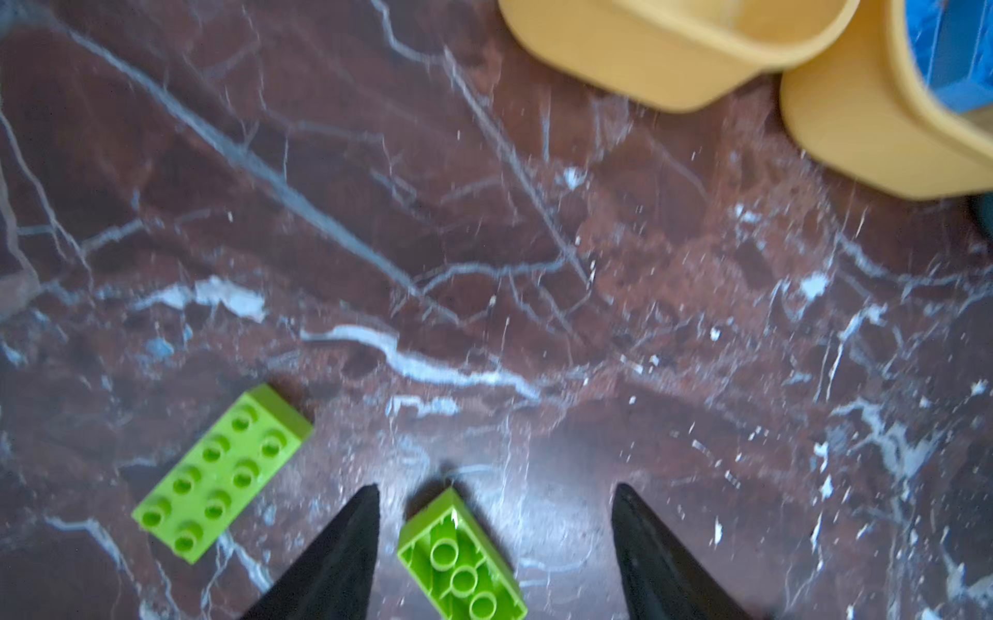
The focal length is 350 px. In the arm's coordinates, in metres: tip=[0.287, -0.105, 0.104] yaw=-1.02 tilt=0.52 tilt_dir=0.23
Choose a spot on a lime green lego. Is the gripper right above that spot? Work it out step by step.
Lime green lego: pixel (187, 511)
Spot straight below the gripper: (459, 415)
Offset right in the image ≈ -0.116 m
Offset up in the image ≈ -0.027 m
Image right, in the arm's axes = (cos(yaw), sin(yaw)) = (cos(-1.02), sin(-1.02)) = (0.523, -0.852)
Image up, in the arm's axes = (-sin(yaw), cos(yaw)) = (0.852, 0.523)
Move = offset right · image right + offset up · image up = -0.116 · (0.523, -0.852) + (-0.027) · (0.852, 0.523) = (-0.084, 0.085) m
Goal = tip + move = (0.287, -0.105) + (-0.084, 0.085) = (0.203, -0.020) m
Length of the move = √((-0.084)² + 0.085²) = 0.120 m
Lined up (within 0.02 m)? 0.120 ≥ 0.02, so no
